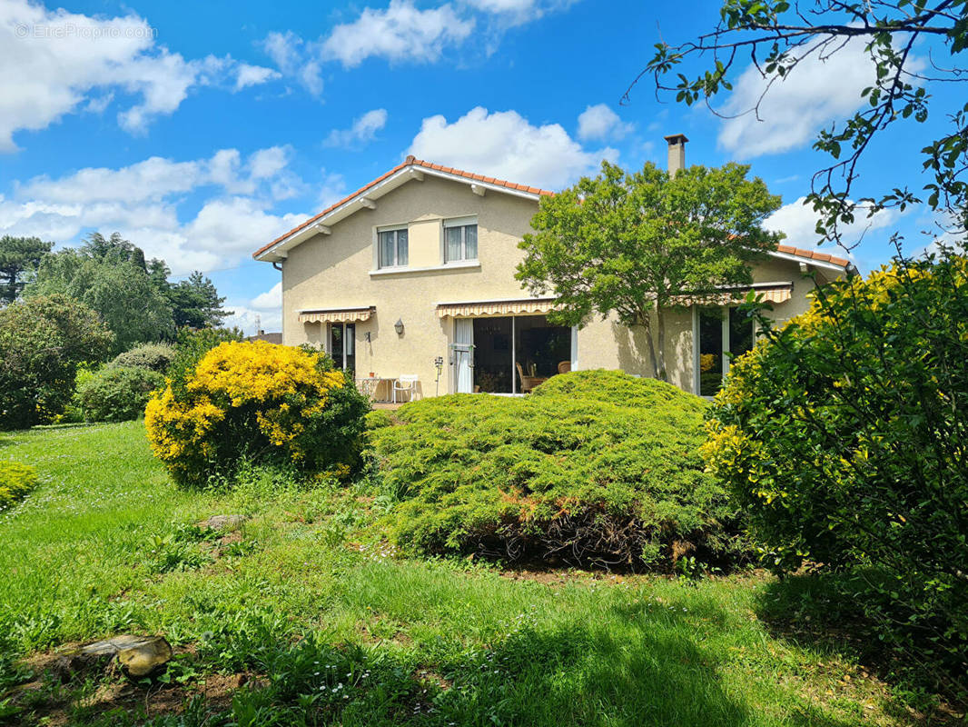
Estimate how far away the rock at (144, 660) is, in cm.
361.3
